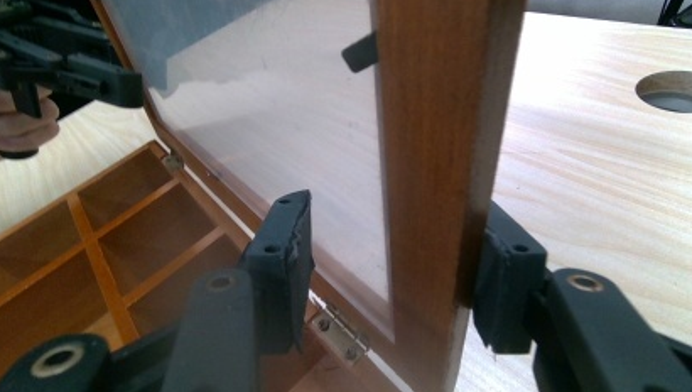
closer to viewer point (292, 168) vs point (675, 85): point (292, 168)
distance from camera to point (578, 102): 267 mm
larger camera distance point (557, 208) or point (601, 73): point (601, 73)
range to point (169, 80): 192 mm
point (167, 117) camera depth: 235 mm
